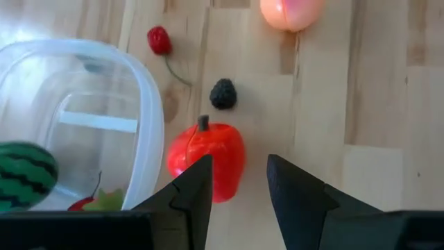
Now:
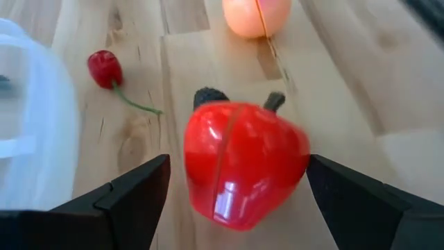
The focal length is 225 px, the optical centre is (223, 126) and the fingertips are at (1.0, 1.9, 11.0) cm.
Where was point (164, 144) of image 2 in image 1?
[190, 108]
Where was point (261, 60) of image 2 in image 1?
[283, 53]
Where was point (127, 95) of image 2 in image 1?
[173, 65]
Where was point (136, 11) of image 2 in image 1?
out of view
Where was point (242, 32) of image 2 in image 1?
[271, 23]
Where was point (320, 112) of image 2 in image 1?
[310, 114]
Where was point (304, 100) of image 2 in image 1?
[302, 100]
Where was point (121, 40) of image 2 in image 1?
[175, 7]
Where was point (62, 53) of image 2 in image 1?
[132, 15]
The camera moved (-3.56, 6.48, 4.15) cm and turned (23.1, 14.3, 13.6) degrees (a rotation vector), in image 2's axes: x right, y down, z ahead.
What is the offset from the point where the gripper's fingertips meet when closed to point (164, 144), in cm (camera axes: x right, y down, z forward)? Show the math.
Same point in image 1: (190, 108)
Lens distortion: small
Without the rotation = (190, 108) rotated by (-23.1, -14.3, -13.6) degrees = (133, 220)
Parallax in y = 220 - 144 = 76 px
Pixels from centre = 220 - 126 = 94 px
Depth = (focal length * move down - pixels from centre * move ahead) / parallax = (225 * 6.48 - 94 * 4.15) / 76 = (1458 - 390.1) / 76 = 1067.9 / 76 = 14.1 cm
Right of the camera = (x - centre x) * depth / focal length = (164 - 223) * 14.1 / 225 = -3.7 cm
Down from the camera = (y - centre y) * depth / focal length = (144 - 126) * 14.1 / 225 = 1.1 cm
Offset = (right, down, depth) - fingertips = (-3.7, 1.1, 14.1) - (1.0, 1.9, 11.0) = (-4.7, -0.8, 3.1) cm
Is that point where the fingertips would close? no
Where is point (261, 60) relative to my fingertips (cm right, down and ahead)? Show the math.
Same point in image 1: (283, 53)
Lens distortion: small
Without the rotation = (283, 53) rotated by (-23.1, -14.3, -13.6) degrees = (217, 142)
Parallax in y = 142 - 60 = 82 px
Pixels from centre = 142 - 126 = 16 px
Depth = (focal length * move down - pixels from centre * move ahead) / parallax = (225 * 6.48 - 16 * 4.15) / 82 = (1458 - 66.4) / 82 = 1391.6 / 82 = 17.0 cm
Right of the camera = (x - centre x) * depth / focal length = (261 - 223) * 17.0 / 225 = 2.9 cm
Down from the camera = (y - centre y) * depth / focal length = (60 - 126) * 17.0 / 225 = -5.0 cm
Offset = (right, down, depth) - fingertips = (2.9, -5.0, 17.0) - (1.0, 1.9, 11.0) = (1.9, -6.9, 6.0) cm
Is that point where the fingertips would close? no
